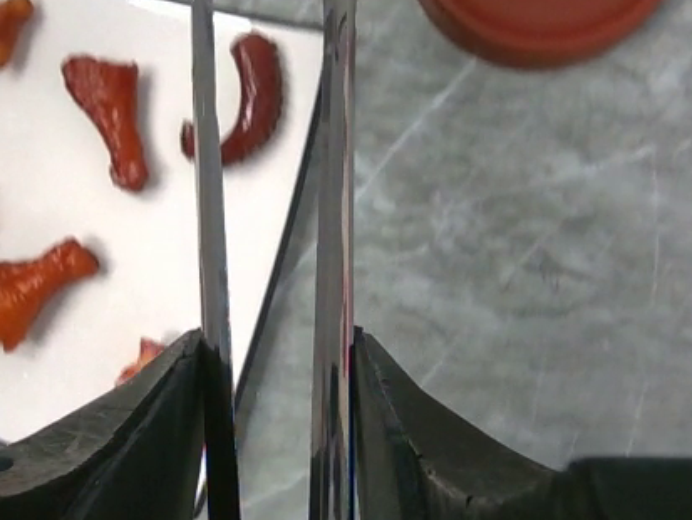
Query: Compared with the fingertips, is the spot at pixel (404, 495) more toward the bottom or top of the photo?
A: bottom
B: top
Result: A
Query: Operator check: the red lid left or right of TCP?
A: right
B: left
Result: A
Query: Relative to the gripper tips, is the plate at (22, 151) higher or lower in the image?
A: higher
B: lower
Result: A
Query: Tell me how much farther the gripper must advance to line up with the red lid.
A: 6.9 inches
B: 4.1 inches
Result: A
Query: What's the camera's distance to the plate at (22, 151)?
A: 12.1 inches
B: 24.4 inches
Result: A
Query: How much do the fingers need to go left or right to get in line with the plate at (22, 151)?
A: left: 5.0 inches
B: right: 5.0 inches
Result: A
